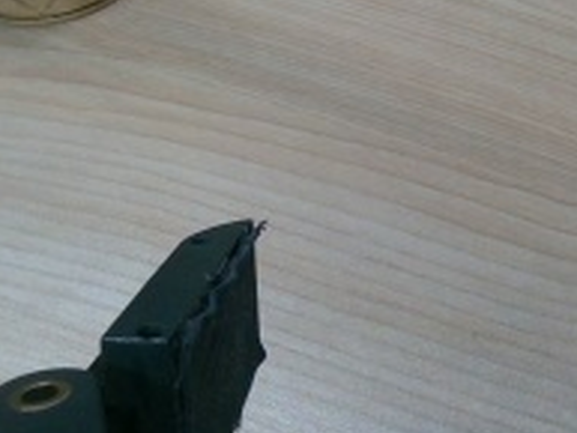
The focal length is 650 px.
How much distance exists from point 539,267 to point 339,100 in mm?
83

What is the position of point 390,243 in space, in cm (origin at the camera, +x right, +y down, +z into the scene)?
(2.8, 0.7, 17.6)

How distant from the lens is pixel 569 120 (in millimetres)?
194

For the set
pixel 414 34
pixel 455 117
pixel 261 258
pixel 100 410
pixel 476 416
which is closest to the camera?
pixel 100 410

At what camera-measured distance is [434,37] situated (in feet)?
0.722

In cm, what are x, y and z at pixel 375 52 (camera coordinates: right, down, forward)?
(3.0, -5.6, 21.9)

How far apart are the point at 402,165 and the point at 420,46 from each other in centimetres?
5.2

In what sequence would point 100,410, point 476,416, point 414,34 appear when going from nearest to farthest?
point 100,410 < point 476,416 < point 414,34

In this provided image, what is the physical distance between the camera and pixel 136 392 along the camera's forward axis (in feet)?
0.236

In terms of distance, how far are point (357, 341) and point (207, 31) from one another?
126 mm

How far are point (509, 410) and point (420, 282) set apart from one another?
0.040 meters

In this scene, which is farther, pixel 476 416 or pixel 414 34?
pixel 414 34

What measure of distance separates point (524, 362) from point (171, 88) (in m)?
0.138

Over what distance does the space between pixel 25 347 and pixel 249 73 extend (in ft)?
0.349

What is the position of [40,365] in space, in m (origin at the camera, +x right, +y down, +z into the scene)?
(-0.059, 0.036, 0.167)

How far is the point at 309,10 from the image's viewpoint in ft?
0.765

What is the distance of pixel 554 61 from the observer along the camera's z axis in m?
0.209

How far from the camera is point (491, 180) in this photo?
18.4 cm

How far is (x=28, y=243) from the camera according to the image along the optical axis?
0.617 ft

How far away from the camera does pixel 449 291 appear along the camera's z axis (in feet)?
0.545

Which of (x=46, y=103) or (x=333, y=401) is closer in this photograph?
(x=333, y=401)

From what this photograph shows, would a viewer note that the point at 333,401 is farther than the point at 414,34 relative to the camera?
No

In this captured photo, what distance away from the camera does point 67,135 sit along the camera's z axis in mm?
209
